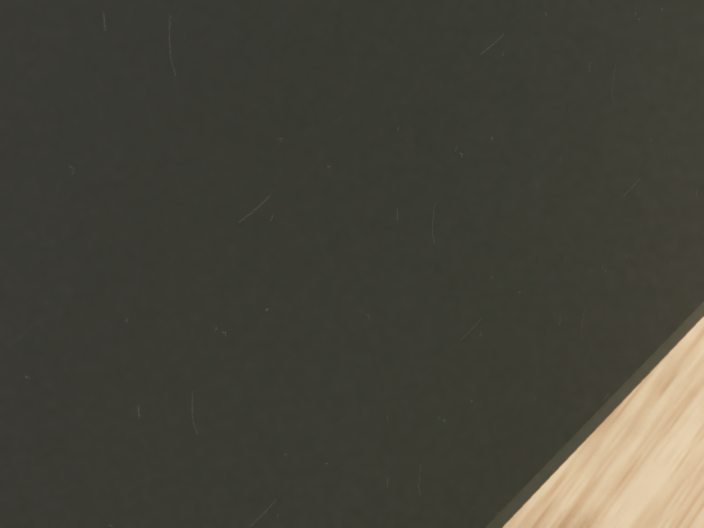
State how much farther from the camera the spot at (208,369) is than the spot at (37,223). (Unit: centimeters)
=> 7 centimeters, approximately.
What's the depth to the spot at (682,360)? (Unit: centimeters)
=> It's roughly 79 centimeters from the lens.
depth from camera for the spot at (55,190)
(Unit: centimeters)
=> 31 centimeters or so.
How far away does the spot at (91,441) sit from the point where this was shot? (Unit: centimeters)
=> Around 35 centimeters.
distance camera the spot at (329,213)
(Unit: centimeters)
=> It's roughly 39 centimeters from the lens.
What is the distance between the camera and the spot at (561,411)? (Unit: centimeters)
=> Roughly 57 centimeters from the viewpoint.
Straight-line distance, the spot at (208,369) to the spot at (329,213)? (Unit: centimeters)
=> Approximately 5 centimeters.
